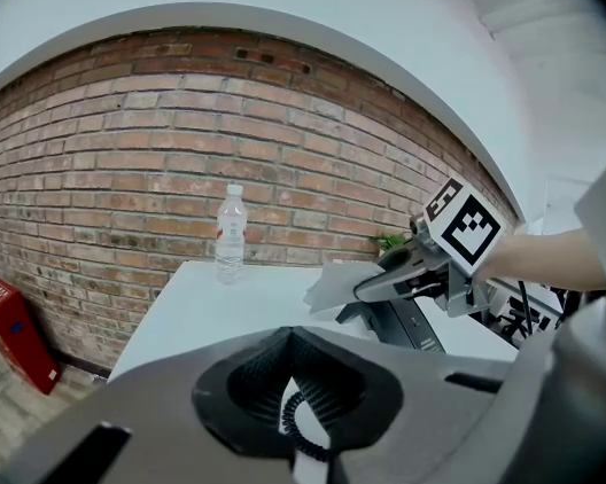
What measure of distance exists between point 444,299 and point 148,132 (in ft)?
2.35

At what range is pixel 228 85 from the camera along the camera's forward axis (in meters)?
0.35

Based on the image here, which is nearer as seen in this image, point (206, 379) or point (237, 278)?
point (206, 379)

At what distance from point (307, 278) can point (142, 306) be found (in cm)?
57.1

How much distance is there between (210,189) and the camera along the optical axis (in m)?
0.42

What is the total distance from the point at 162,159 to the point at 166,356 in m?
0.47

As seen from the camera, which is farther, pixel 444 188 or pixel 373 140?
pixel 373 140

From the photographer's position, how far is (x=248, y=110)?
0.39 m

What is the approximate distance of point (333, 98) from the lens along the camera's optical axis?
1.479ft

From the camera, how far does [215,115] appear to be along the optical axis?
0.37m

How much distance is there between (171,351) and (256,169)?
45.0cm

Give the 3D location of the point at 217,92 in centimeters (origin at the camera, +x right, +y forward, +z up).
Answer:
(-22.3, 34.9, 41.1)

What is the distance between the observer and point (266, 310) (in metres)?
0.33

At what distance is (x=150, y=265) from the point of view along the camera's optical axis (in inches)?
16.25

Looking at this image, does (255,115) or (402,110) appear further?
(402,110)

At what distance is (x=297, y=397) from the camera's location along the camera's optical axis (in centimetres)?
16.3

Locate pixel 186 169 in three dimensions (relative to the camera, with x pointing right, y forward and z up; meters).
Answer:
(-0.308, 0.384, 0.198)
